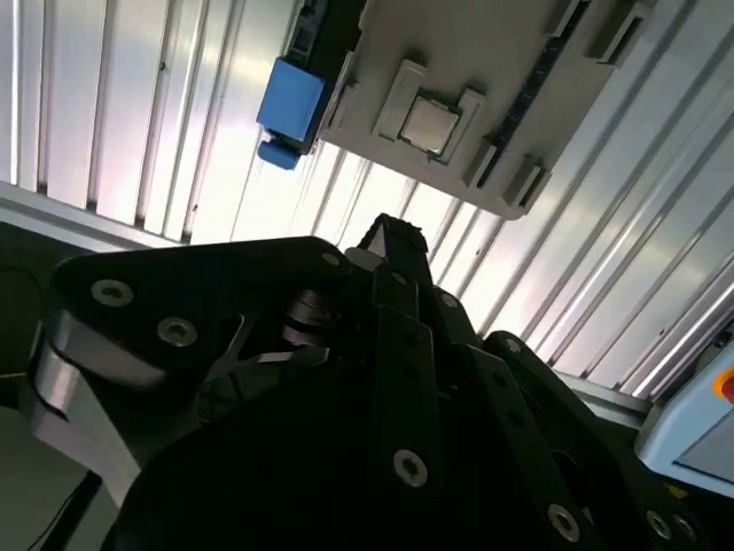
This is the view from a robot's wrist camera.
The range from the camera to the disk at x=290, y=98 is 18.0 centimetres.
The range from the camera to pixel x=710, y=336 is 42.2 centimetres.
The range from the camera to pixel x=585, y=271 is 39.5 centimetres.
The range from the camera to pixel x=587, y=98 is 32.0 centimetres.
